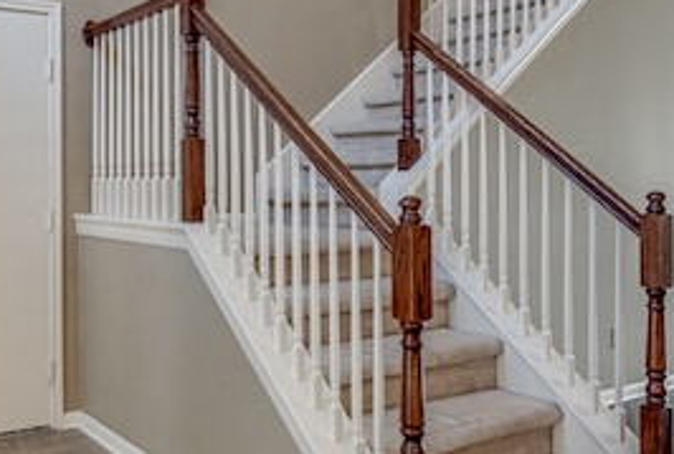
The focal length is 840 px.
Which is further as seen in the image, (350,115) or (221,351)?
(350,115)

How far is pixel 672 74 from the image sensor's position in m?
5.06

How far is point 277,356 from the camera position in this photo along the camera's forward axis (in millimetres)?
2798

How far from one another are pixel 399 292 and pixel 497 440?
1075 mm

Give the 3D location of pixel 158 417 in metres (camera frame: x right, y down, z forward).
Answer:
(-0.74, 0.78, 3.46)

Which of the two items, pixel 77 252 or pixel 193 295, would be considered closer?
pixel 193 295

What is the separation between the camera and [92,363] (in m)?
4.01

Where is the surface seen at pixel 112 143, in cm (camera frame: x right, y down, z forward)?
(-108, -40, 394)

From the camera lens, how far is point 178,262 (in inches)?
129

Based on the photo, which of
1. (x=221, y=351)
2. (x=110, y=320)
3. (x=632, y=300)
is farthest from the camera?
(x=632, y=300)

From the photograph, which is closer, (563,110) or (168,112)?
(168,112)

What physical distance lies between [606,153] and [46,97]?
117 inches

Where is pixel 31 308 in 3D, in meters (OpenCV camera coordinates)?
(-1.49, 0.39, 4.00)

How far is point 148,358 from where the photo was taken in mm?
3531

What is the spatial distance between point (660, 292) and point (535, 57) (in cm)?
166

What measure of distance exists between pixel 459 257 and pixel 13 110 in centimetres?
219

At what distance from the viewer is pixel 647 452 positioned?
3098 millimetres

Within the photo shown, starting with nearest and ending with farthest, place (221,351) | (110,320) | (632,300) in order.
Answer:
(221,351) < (110,320) < (632,300)

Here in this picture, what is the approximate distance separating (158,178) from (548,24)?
7.06 ft

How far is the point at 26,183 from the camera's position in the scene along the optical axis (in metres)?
3.95

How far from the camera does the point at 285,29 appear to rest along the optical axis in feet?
15.7

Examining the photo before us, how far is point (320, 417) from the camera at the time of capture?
8.72 feet

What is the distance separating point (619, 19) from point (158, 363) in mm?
3104
